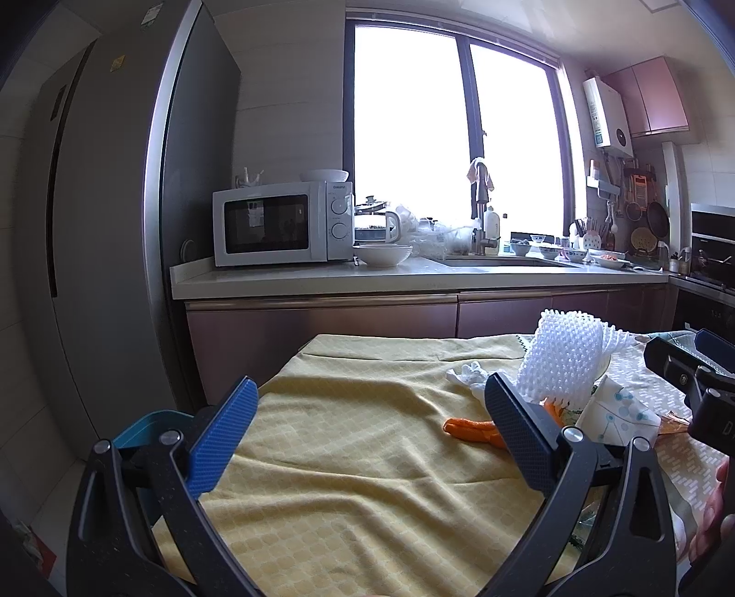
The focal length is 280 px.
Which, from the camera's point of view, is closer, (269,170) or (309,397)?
(309,397)

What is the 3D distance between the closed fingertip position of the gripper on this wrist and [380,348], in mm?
326

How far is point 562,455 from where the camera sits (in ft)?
0.185

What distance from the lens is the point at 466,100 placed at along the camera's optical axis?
3.975 ft

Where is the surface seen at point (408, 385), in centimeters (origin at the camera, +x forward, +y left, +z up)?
(31.6, -4.3, -10.3)

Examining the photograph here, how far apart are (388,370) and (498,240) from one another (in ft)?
3.447

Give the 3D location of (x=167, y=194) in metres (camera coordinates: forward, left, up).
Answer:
(0.570, 0.539, 0.272)

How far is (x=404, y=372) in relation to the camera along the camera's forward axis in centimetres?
37.4

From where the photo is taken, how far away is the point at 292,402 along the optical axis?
29.9cm

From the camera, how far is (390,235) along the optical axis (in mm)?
1137

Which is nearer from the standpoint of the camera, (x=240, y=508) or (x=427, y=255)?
(x=240, y=508)

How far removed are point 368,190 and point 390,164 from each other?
0.583 feet

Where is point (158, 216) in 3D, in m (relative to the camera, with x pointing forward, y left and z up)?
(0.543, 0.536, 0.202)

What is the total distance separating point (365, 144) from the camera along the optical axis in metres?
1.234

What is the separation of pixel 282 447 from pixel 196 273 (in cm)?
68.5

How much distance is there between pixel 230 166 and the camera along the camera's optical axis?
1028 millimetres

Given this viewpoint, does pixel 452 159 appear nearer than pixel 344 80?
No

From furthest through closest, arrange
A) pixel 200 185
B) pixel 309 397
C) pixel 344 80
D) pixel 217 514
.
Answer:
pixel 344 80, pixel 200 185, pixel 309 397, pixel 217 514

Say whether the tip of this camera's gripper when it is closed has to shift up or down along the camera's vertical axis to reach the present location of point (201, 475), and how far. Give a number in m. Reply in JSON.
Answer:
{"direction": "down", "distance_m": 0.018}

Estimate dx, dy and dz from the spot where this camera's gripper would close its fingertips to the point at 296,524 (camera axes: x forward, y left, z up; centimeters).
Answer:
(1.4, 5.2, -12.4)

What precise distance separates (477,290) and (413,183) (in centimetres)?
80.1

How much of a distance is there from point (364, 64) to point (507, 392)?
162.8 cm

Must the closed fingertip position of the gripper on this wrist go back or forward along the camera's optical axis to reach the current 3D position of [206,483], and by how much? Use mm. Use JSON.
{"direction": "back", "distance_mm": 70}

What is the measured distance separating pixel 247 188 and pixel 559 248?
136.9 cm

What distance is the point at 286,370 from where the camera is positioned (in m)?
0.357

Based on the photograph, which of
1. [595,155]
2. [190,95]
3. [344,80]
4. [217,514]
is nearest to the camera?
[217,514]

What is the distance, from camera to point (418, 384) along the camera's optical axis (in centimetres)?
32.9
